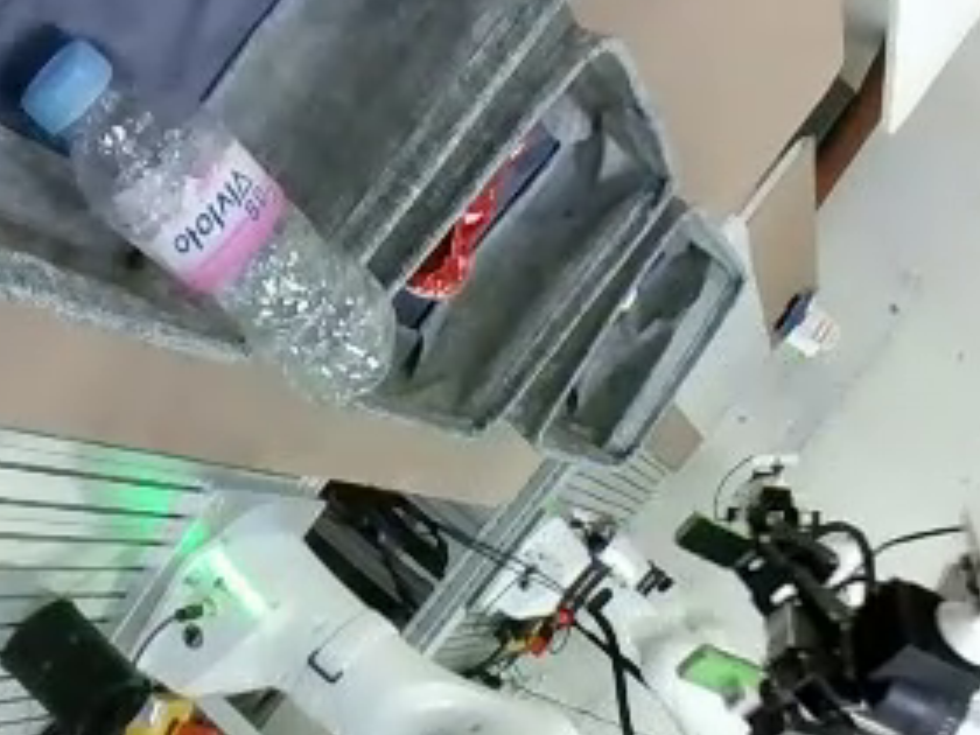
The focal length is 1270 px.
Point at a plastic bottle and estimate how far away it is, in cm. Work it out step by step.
Position in the image: (176, 183)
Endpoints: (172, 270), (262, 168)
Apparent span = √((262 − 172)² + (270 − 168)²) = 136 px
True span ≈ 4.9 cm
Distance from the camera = focal length × true span ÷ apparent span = 1270 × 4.9 ÷ 136 = 45.8 cm
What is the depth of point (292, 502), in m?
1.233
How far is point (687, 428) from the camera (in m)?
2.851
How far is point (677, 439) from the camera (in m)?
2.796
